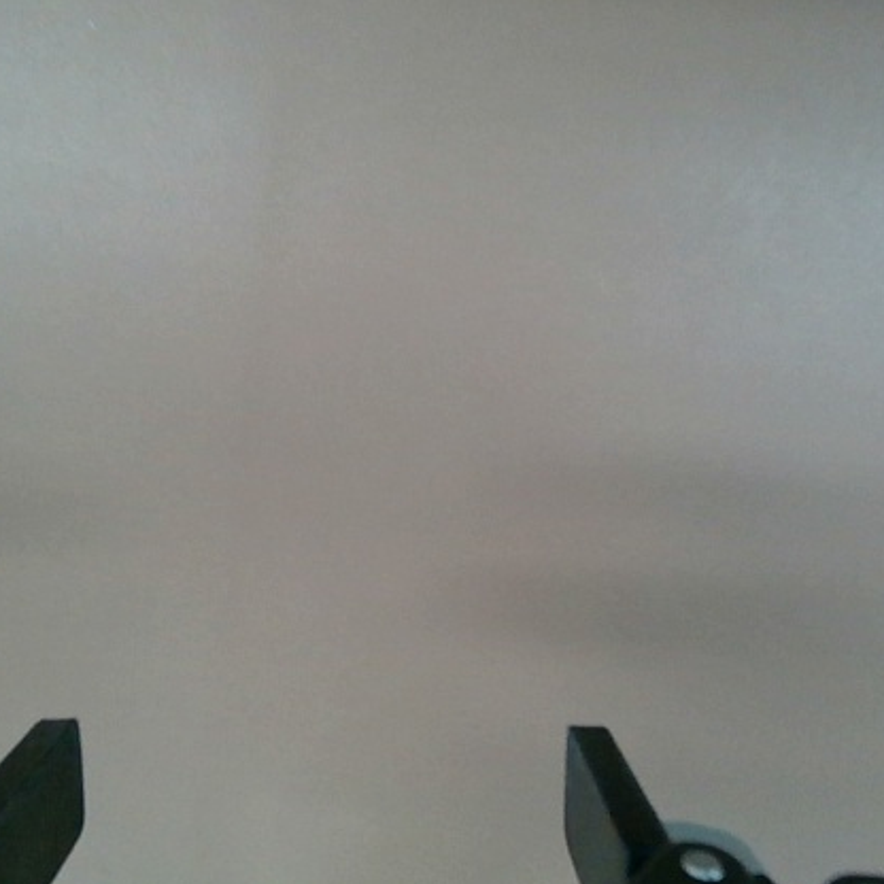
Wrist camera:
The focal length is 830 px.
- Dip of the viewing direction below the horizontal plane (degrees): 77°
